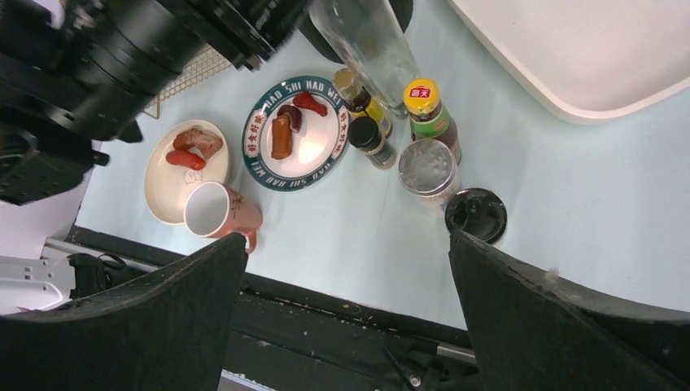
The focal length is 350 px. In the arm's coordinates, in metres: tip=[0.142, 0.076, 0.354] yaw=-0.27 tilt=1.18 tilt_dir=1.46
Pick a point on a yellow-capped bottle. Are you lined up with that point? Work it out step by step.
Yellow-capped bottle: at (363, 105)
Where the gripper would land, going straight down: (444, 274)
Error right in the picture ~ -0.072 m
Error up in the picture ~ 0.202 m
Picture right, in the arm's axes = (cos(yaw), sin(yaw)) = (cos(-0.27), sin(-0.27)) = (0.964, -0.267)
Picture up, in the arm's axes = (-sin(yaw), cos(yaw)) = (0.267, 0.964)
Move = error right * picture right + error up * picture up = -0.072 * (0.964, -0.267) + 0.202 * (0.267, 0.964) = (-0.015, 0.214) m
Target = tip + move = (0.142, 0.076) + (-0.015, 0.214) = (0.127, 0.290) m
Length of the move = sqrt((-0.015)**2 + 0.214**2) = 0.215 m
Lined up (within 0.02 m)? 0.215 >= 0.02, so no
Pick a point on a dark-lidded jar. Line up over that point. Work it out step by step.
Dark-lidded jar: at (367, 140)
Where the gripper would land, going straight down: (444, 274)
Error right in the picture ~ -0.068 m
Error up in the picture ~ 0.156 m
Picture right, in the arm's axes = (cos(yaw), sin(yaw)) = (cos(-0.27), sin(-0.27)) = (0.964, -0.267)
Picture up, in the arm's axes = (-sin(yaw), cos(yaw)) = (0.267, 0.964)
Move = error right * picture right + error up * picture up = -0.068 * (0.964, -0.267) + 0.156 * (0.267, 0.964) = (-0.024, 0.169) m
Target = tip + move = (0.142, 0.076) + (-0.024, 0.169) = (0.118, 0.245) m
Length of the move = sqrt((-0.024)**2 + 0.169**2) = 0.171 m
Lined up already (within 0.02 m)? 0.171 >= 0.02, so no
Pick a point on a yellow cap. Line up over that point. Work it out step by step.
Yellow cap: at (420, 98)
Where the gripper would land, going straight down: (444, 274)
Error right in the picture ~ 0.011 m (as if seen from straight overhead; perspective puts the point's pixel left of the landing spot)
Error up in the picture ~ 0.148 m
Picture right, in the arm's axes = (cos(yaw), sin(yaw)) = (cos(-0.27), sin(-0.27)) = (0.964, -0.267)
Picture up, in the arm's axes = (-sin(yaw), cos(yaw)) = (0.267, 0.964)
Move = error right * picture right + error up * picture up = 0.011 * (0.964, -0.267) + 0.148 * (0.267, 0.964) = (0.050, 0.140) m
Target = tip + move = (0.142, 0.076) + (0.050, 0.140) = (0.192, 0.216) m
Length of the move = sqrt(0.050**2 + 0.140**2) = 0.149 m
Lined up already (within 0.02 m)? 0.149 >= 0.02, so no
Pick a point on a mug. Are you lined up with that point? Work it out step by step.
Mug: at (221, 213)
Where the gripper would land, going straight down: (444, 274)
Error right in the picture ~ -0.315 m
Error up in the picture ~ 0.092 m
Picture right, in the arm's axes = (cos(yaw), sin(yaw)) = (cos(-0.27), sin(-0.27)) = (0.964, -0.267)
Picture up, in the arm's axes = (-sin(yaw), cos(yaw)) = (0.267, 0.964)
Move = error right * picture right + error up * picture up = -0.315 * (0.964, -0.267) + 0.092 * (0.267, 0.964) = (-0.279, 0.173) m
Target = tip + move = (0.142, 0.076) + (-0.279, 0.173) = (-0.137, 0.249) m
Length of the move = sqrt((-0.279)**2 + 0.173**2) = 0.328 m
Lined up (within 0.02 m)? 0.328 >= 0.02, so no
